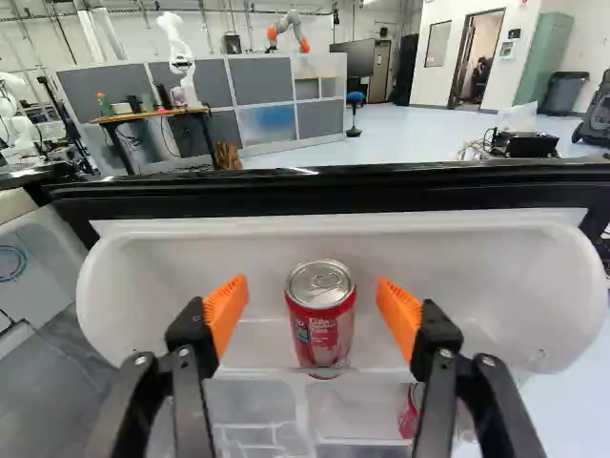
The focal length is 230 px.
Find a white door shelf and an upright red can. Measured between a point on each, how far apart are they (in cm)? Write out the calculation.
White door shelf: pixel (438, 259), depth: about 20.0 cm
Upright red can: pixel (323, 320), depth: about 16.3 cm
Gap across the image: about 11.1 cm
Depth gap = 20.0 - 16.3 = 3.7 cm
Distance = sqrt(gap across the image^2 + depth gap^2) = sqrt(11.1^2 + 3.7^2) = 11.7 cm
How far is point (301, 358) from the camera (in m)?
0.205
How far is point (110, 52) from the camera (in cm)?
272.8
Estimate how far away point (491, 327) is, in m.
0.224
